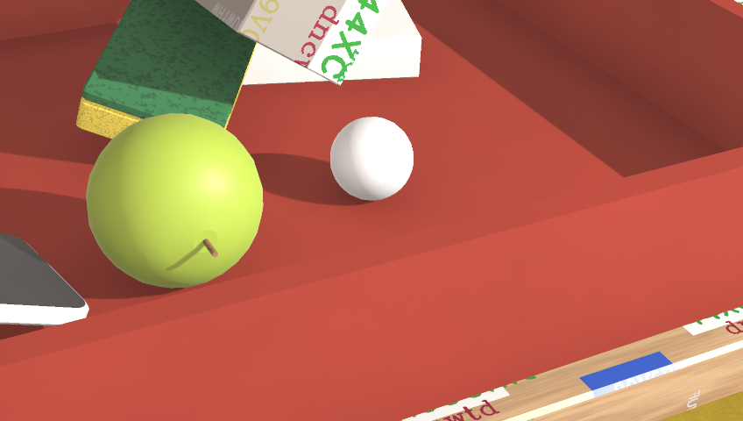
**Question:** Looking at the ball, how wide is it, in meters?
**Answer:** ~0.039 metres

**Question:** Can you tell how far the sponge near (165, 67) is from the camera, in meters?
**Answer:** ~0.597 metres

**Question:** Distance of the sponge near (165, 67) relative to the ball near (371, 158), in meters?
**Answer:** ~0.118 metres

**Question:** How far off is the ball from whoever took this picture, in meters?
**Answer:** ~0.558 metres

